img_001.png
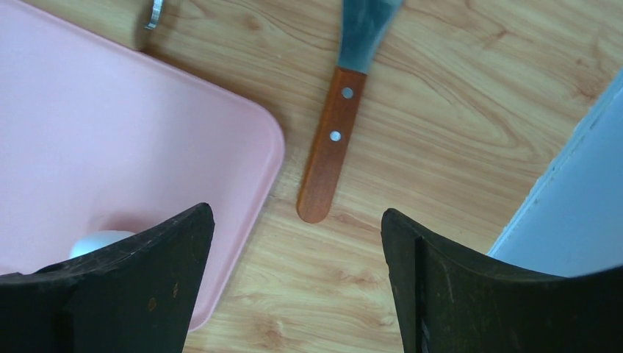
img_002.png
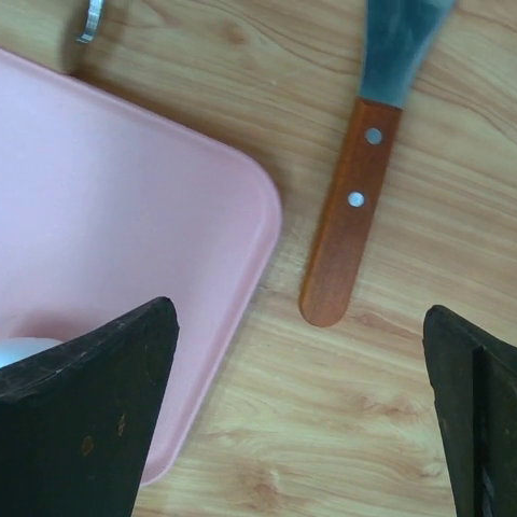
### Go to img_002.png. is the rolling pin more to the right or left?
Left.

